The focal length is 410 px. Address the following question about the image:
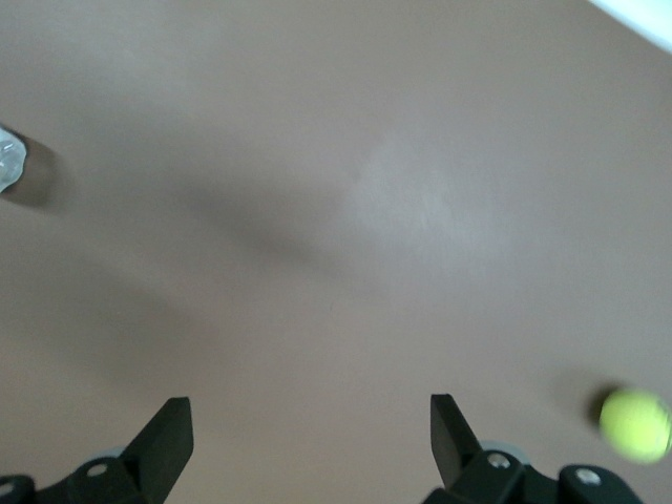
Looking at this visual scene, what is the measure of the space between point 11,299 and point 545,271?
2.048ft

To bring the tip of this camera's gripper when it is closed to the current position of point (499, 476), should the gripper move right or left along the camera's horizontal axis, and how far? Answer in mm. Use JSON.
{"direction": "right", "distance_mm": 50}

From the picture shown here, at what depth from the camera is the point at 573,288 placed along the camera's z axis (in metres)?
0.46

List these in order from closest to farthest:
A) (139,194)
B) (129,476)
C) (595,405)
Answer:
(129,476) < (139,194) < (595,405)

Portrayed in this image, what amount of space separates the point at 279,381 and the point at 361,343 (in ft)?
0.36

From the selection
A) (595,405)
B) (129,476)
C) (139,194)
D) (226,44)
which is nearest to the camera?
(129,476)

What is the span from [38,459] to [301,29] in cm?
60.7

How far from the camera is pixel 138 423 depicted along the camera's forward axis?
49.9cm

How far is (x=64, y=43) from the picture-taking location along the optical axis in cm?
42.9

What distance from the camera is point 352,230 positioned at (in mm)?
457

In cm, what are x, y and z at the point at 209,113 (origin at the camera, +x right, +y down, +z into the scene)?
(-14.0, -15.2, 43.9)

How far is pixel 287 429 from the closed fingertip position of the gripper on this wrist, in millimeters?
373

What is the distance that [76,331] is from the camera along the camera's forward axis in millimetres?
482

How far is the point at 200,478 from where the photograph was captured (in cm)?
51.0

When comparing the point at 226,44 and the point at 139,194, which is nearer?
the point at 226,44

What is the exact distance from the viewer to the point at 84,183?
1.485 feet

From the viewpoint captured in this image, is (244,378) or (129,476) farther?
(244,378)

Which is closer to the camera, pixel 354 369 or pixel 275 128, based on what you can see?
pixel 275 128

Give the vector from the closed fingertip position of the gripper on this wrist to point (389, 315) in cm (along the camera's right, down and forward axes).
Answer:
(6.9, 1.2, 30.8)

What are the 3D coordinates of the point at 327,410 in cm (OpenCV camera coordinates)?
(-1.4, 19.0, 49.2)

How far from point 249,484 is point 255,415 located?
0.317 feet

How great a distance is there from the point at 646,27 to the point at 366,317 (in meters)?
0.42

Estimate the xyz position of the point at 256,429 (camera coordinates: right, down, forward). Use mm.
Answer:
(-101, 217, 498)

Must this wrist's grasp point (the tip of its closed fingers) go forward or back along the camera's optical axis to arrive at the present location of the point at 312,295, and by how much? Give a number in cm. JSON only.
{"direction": "forward", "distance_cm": 30.6}

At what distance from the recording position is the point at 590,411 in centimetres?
48.6

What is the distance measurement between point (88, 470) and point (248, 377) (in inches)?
15.73

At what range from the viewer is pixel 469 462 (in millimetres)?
109
